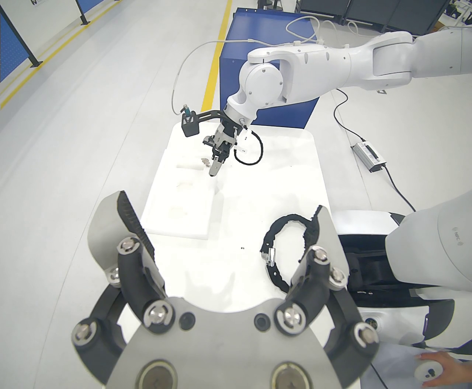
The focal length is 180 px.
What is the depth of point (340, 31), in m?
2.86
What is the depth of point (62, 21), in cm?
240.5
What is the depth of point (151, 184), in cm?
131.0
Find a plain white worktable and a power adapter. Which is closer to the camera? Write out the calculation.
Plain white worktable: at (220, 273), depth ≈ 47.9 cm
Power adapter: at (364, 150), depth ≈ 146.1 cm
Compare the depths: 47.9 < 146.1
Closer: plain white worktable
